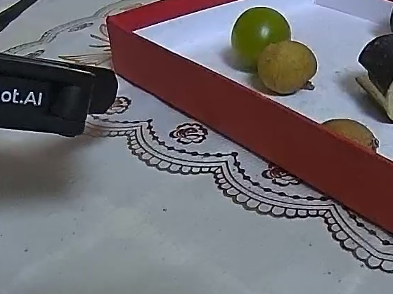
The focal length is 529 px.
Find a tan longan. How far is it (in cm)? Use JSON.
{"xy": [286, 66], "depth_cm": 25.8}
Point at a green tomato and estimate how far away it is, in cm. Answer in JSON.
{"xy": [259, 36], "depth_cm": 27.7}
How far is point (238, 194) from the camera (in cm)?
21.1
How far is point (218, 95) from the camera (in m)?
0.23
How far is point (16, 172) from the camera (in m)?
0.22
